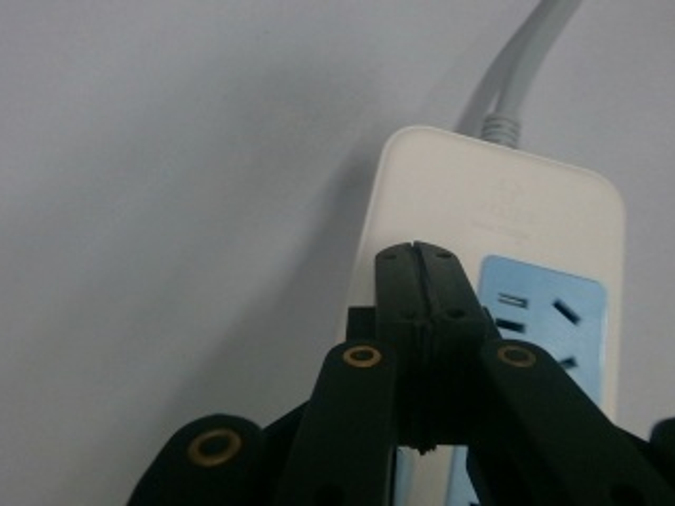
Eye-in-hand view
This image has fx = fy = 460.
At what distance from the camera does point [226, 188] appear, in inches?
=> Somewhere near 5.8 in.
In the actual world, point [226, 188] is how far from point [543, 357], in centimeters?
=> Just about 10.9 cm.
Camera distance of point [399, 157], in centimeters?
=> Roughly 12.2 cm from the viewpoint.
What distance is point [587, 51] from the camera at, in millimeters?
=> 173 mm, roughly.
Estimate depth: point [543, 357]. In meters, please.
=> Looks like 0.070 m.
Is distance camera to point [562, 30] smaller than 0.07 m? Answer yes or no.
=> No.
